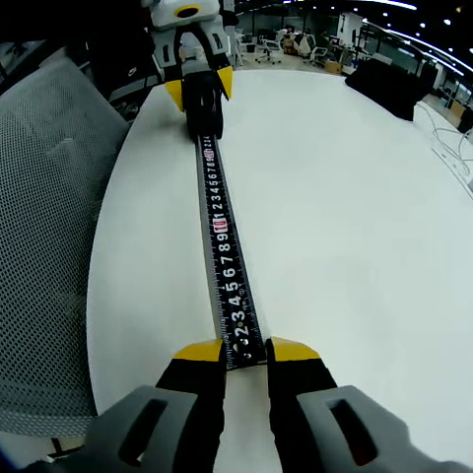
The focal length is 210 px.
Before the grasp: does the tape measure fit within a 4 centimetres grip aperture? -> Yes.
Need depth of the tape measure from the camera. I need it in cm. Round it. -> 14 centimetres.
